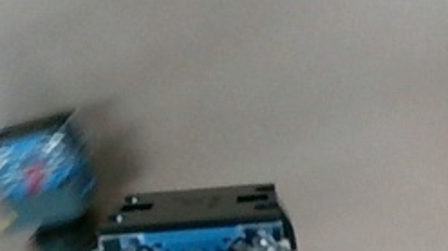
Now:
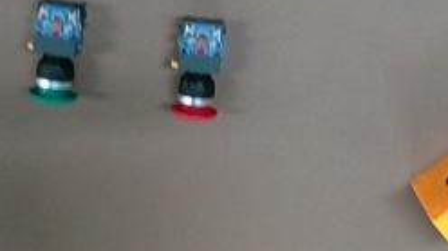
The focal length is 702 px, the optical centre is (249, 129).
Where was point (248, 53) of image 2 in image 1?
[138, 146]
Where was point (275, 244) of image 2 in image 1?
out of view
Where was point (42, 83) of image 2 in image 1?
out of view
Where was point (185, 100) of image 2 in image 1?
out of view
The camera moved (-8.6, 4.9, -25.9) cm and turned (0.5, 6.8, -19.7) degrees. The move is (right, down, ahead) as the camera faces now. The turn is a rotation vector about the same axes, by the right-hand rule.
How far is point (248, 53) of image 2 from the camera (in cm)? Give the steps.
In image 1: (138, 146)
Lens distortion: small
With the camera's turn undone = (138, 146) rotated by (-0.5, -6.8, 19.7) degrees = (52, 99)
Shift in x = 52 - 248 = -196 px
Pixels from centre = 52 - 249 = -197 px
Depth = (focal length * move right - pixels from centre * move ahead) / shift = (702 * (-8.6) - (-197) * (-25.9)) / (-196) = (-6037.2 - 5102.3) / (-196) = -11139.5 / (-196) = 56.8 cm
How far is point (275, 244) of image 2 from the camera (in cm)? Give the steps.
In image 1: out of view, so can't triangulate
Estimated depth ≈ 62.5 cm
